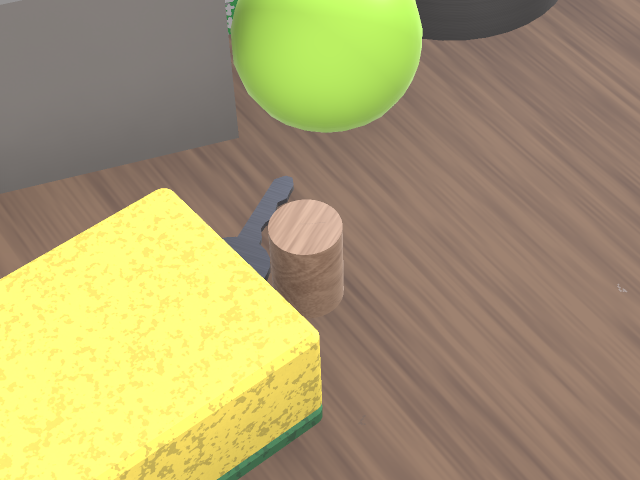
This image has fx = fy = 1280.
Query: please estimate depth for the cylinder at (x=307, y=256)
Result: roughly 36.7 centimeters
Query: what depth is the spot at pixel (x=205, y=198) at
Result: roughly 42.3 centimeters
Query: depth from camera for the spot at pixel (x=117, y=99)
Result: roughly 41.3 centimeters
Query: From the camera, how far is the spot at pixel (x=262, y=266)?
Result: roughly 39.9 centimeters
Query: Tell me the distance from the camera to the spot at pixel (x=242, y=28).
Result: roughly 41.3 centimeters
